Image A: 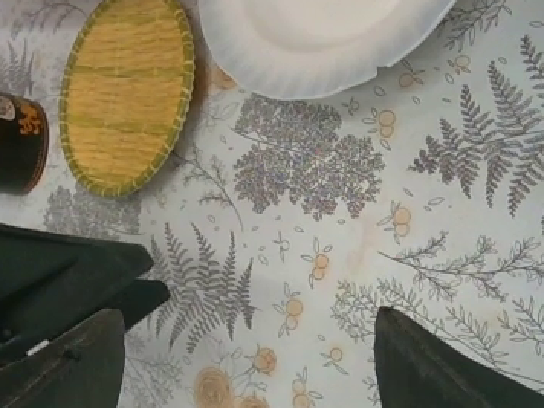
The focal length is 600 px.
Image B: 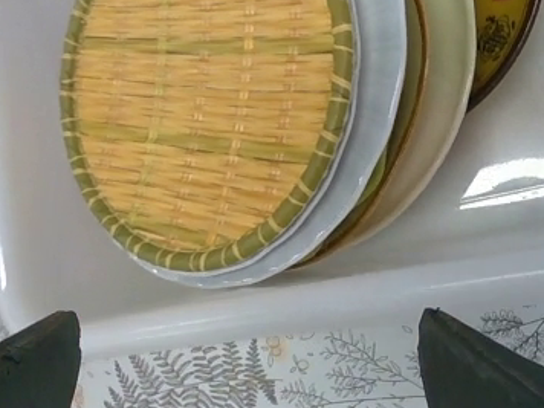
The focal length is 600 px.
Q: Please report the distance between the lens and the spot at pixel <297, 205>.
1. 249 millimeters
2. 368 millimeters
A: 1
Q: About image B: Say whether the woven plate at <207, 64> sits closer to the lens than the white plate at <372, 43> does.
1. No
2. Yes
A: 1
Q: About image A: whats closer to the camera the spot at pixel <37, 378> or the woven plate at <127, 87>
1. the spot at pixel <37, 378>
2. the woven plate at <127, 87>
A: 1
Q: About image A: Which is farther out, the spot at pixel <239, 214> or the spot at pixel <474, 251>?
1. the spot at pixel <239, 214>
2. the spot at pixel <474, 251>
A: 1
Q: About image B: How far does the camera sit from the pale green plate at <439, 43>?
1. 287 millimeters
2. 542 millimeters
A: 1
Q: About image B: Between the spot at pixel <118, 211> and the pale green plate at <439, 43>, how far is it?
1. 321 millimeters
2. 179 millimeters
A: 2
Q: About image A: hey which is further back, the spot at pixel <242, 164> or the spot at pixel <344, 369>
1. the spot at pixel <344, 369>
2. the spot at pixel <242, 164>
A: 2
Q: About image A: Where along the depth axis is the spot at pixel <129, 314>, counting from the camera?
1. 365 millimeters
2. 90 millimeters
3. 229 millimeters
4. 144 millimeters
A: 1
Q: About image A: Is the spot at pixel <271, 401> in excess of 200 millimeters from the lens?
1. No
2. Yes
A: 2
